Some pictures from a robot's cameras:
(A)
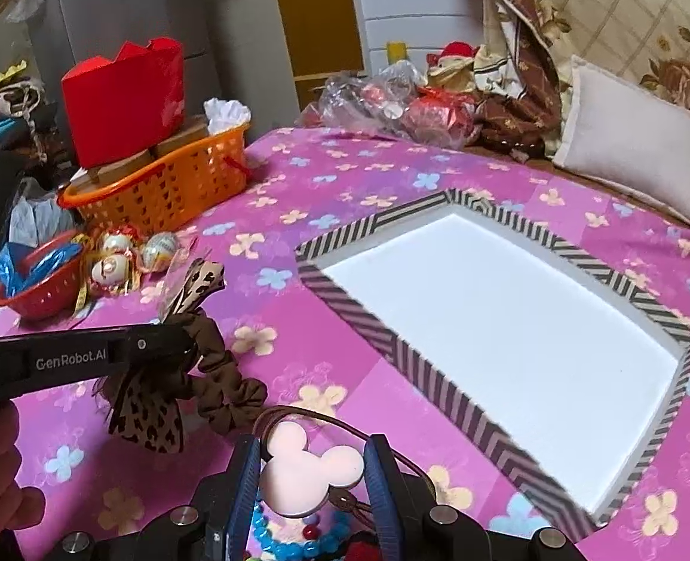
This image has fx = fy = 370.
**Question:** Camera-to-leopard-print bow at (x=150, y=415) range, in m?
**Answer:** 0.178 m.

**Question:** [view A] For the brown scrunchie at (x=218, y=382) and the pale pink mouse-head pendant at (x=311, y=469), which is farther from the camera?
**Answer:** The brown scrunchie.

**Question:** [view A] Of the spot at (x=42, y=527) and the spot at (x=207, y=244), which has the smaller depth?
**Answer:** The spot at (x=42, y=527).

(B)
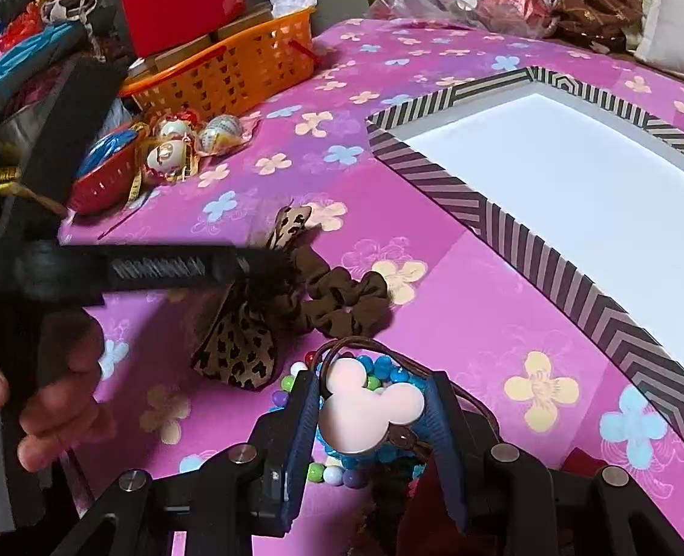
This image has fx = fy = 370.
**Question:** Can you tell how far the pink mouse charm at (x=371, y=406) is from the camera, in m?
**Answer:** 0.117 m.

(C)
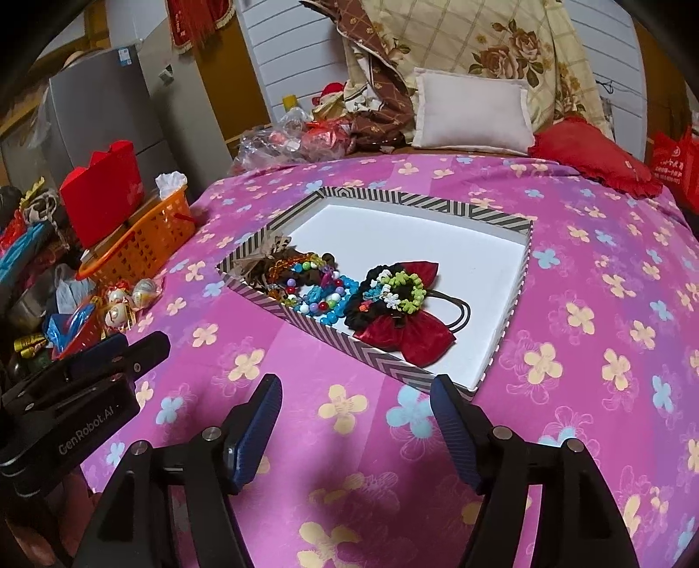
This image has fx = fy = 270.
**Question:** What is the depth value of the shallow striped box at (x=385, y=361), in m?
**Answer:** 0.186 m.

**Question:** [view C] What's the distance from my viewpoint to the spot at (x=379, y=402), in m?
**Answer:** 0.194 m.

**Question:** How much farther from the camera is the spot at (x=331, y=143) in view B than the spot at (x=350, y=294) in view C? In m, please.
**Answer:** 0.096 m.

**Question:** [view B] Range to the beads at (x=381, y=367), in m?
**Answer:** 0.151 m.

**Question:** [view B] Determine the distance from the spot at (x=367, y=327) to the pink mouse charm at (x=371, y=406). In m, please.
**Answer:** 0.076 m.

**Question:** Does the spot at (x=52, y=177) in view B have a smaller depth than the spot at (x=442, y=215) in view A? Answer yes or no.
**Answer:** Yes.

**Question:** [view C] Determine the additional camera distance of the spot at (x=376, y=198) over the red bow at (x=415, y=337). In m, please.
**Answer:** 0.164 m.

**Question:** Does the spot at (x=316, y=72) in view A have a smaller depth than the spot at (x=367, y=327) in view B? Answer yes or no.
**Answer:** No.

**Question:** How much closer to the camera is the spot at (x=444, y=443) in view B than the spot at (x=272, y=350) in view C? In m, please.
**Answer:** 0.166 m.

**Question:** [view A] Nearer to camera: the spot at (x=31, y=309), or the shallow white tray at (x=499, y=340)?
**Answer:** The shallow white tray at (x=499, y=340).

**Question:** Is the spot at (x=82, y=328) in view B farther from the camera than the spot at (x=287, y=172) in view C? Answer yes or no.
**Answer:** No.

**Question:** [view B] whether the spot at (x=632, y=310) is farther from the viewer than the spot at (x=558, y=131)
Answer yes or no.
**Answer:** No.

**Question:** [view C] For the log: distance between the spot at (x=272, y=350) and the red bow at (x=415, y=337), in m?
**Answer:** 0.136 m.

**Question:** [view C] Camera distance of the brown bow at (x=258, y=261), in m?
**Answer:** 0.280 m.

